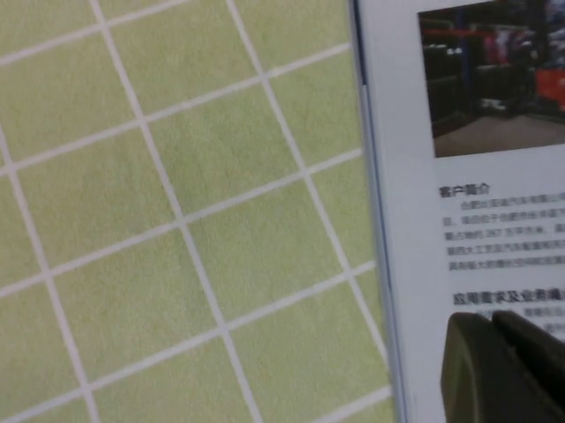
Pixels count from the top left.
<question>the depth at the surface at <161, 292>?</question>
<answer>Approximately 0.199 metres</answer>
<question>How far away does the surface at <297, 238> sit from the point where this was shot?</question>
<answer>Approximately 0.206 metres</answer>
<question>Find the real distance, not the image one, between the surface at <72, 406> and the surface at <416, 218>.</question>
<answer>Approximately 0.144 metres</answer>
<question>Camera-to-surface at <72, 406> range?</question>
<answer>Approximately 0.189 metres</answer>
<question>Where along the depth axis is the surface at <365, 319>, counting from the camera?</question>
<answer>Approximately 0.200 metres</answer>
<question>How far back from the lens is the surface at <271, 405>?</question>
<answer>Approximately 0.192 metres</answer>
